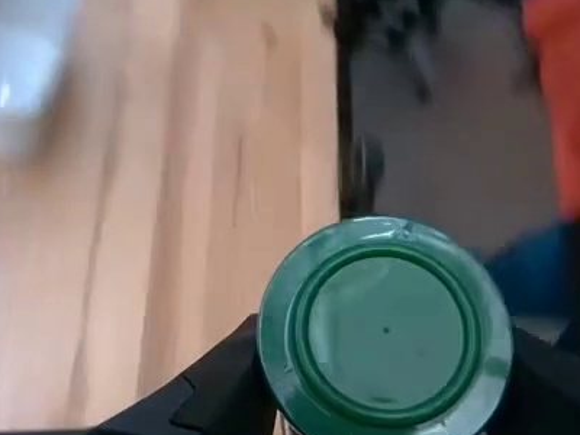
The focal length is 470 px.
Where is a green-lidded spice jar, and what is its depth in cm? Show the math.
Pixel: (384, 340)
Endpoints: (273, 392), (498, 292)
Size in pixels = √((498 - 273)² + (392 - 292)²) = 246 px
Real size ≈ 4.2 cm
Depth = focal length · real size / size in pixels = 470 · 4.2 / 246 = 8.0 cm
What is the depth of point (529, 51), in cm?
232.2
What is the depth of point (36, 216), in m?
0.371
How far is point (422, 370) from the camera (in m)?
0.078
